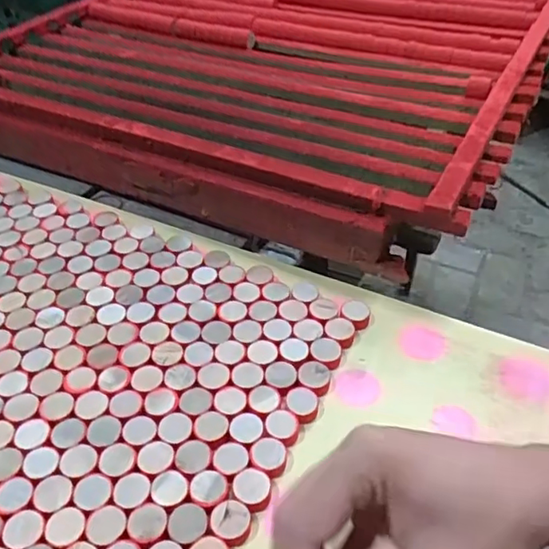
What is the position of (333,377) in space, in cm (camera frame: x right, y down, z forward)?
(4.1, 7.2, 40.5)

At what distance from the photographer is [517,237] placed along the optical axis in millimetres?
1588

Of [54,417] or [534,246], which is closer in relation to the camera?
[54,417]

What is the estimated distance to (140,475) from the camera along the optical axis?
1.116 feet

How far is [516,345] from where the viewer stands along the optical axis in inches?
16.84

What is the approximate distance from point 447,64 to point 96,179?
0.405 metres

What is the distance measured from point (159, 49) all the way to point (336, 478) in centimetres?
60.4

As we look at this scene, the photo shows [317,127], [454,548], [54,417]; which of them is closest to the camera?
[454,548]

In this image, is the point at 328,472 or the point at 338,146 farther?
the point at 338,146

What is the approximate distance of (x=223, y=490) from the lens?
33.2 centimetres

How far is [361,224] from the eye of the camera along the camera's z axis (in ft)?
1.474

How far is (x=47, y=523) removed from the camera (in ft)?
1.047

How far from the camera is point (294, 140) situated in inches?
20.55

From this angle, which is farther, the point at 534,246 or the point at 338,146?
the point at 534,246

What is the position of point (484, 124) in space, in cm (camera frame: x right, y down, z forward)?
(18.9, -13.5, 51.6)

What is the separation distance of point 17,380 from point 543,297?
1.282 m

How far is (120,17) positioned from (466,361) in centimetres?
63.7

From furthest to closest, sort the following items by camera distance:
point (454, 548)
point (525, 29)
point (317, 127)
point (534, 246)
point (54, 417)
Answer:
point (534, 246) → point (525, 29) → point (317, 127) → point (54, 417) → point (454, 548)

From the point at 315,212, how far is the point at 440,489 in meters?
0.276

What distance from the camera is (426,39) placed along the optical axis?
2.242 ft

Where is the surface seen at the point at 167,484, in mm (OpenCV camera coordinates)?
(-62, 123, 336)

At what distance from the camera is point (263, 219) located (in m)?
0.493

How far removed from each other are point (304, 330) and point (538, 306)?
110.4cm
